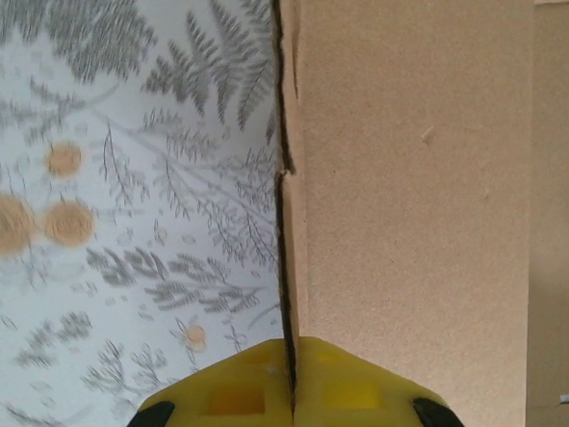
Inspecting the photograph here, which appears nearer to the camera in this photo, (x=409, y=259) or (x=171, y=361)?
(x=409, y=259)

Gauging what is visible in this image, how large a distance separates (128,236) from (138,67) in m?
0.10

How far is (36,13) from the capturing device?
8.70 inches

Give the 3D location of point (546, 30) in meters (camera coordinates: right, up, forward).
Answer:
(0.160, 0.111, 0.227)

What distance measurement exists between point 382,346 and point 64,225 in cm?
19.7

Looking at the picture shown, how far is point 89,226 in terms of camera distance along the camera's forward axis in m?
0.23

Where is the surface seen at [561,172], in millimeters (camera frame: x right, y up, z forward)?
(180, 27, 240)

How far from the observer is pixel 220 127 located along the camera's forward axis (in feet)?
0.77

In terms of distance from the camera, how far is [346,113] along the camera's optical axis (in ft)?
0.52

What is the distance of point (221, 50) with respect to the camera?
0.755 ft

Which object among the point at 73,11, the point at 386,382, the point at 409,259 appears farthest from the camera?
the point at 73,11

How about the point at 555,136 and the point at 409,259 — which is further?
the point at 555,136

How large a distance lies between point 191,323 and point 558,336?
0.25 meters

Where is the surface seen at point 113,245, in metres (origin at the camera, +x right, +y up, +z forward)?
(-0.107, -0.020, 0.233)

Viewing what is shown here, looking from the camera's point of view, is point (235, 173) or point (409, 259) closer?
point (409, 259)

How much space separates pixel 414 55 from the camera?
15.8 centimetres

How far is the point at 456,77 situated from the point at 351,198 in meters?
0.07

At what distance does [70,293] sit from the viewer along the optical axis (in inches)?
9.17

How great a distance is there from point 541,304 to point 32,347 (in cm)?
33.3

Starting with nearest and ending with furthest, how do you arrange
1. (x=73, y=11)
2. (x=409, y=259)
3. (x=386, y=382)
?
(x=386, y=382) → (x=409, y=259) → (x=73, y=11)

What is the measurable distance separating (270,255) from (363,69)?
5.04 inches

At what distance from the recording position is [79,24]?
223 mm

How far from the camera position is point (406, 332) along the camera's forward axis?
6.59 inches
